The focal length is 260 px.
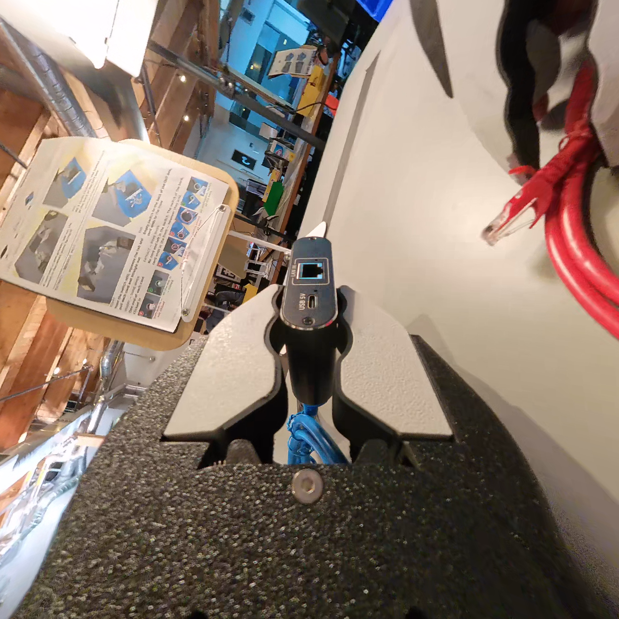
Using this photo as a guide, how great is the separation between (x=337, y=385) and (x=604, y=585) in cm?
9.5

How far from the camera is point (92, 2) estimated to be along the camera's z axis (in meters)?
0.457

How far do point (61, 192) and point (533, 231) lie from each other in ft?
2.163

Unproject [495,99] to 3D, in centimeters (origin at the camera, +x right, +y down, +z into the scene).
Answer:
(7.9, -9.0, 11.1)

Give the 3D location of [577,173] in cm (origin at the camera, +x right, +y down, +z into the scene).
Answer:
(10.9, -5.5, 10.6)

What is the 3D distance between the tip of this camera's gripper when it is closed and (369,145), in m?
0.317

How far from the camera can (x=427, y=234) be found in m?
0.191

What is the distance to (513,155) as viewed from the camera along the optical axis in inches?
4.60

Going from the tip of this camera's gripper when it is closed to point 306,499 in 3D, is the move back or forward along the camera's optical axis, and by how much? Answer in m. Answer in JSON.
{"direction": "back", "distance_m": 0.094}

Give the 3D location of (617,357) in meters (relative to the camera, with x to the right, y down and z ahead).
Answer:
(0.102, 0.016, 0.086)

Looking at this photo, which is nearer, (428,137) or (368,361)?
(368,361)

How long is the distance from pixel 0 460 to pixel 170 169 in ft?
15.475

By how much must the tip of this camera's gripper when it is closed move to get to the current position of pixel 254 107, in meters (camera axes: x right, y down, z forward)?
(-0.133, -0.481, 0.486)

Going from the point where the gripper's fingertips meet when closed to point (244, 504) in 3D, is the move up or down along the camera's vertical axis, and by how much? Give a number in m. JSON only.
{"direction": "down", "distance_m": 0.045}

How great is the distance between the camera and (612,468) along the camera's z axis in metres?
0.079

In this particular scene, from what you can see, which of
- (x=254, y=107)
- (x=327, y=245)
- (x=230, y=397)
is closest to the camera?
(x=230, y=397)

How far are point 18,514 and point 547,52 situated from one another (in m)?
7.580

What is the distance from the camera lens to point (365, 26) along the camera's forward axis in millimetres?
1624

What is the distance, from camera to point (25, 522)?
4.550 metres

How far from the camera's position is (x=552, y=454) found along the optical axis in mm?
92

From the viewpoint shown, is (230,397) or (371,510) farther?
(230,397)

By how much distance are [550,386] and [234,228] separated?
2156 mm

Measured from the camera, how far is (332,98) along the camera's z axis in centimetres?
382.5

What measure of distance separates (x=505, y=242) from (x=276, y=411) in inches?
5.56

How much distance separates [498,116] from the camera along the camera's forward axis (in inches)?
4.44

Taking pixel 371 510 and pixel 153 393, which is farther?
pixel 153 393

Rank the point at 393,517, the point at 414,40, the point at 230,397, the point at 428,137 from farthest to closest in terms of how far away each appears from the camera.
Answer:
the point at 414,40
the point at 428,137
the point at 230,397
the point at 393,517
